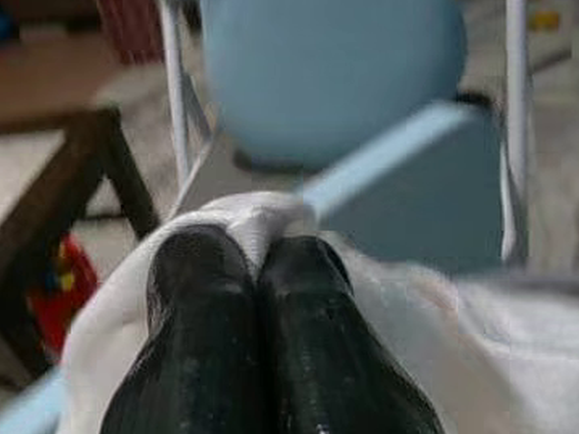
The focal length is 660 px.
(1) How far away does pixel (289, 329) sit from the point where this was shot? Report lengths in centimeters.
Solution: 7.1 centimeters
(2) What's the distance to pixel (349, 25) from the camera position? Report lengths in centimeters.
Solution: 74.6 centimeters
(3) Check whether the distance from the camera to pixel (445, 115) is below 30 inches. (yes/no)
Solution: yes
